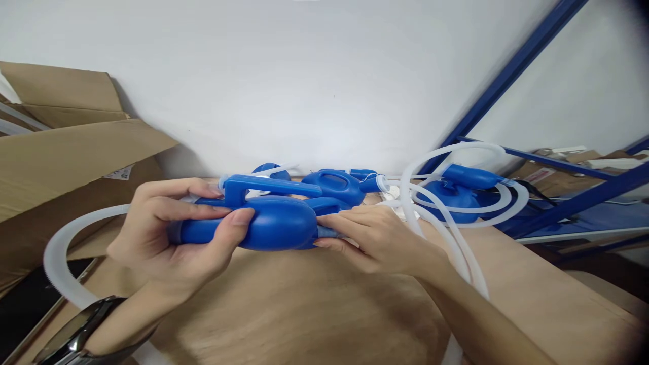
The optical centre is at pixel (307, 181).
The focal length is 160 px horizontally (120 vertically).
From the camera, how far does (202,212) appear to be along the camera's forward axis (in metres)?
0.112

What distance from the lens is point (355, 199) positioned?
45.2 cm

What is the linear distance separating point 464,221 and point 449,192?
11.3cm

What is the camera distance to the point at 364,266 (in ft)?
0.504

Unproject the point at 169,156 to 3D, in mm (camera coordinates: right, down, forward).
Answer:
(-449, -108, 512)

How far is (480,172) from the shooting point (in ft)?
1.378

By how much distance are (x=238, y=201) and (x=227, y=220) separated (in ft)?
0.080

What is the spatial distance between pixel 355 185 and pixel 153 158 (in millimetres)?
637

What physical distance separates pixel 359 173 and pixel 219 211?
56.9cm

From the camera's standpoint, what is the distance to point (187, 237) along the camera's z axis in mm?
123

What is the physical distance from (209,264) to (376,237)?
0.447ft

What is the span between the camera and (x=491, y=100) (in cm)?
48.4

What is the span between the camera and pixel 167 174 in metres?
0.548

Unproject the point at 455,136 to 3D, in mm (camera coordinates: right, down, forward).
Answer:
(547, -217, 577)

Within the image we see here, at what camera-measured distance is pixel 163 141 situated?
0.428m

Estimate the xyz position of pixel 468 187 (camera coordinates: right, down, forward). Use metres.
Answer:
(0.462, 0.025, 0.448)

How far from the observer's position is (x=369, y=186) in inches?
17.85
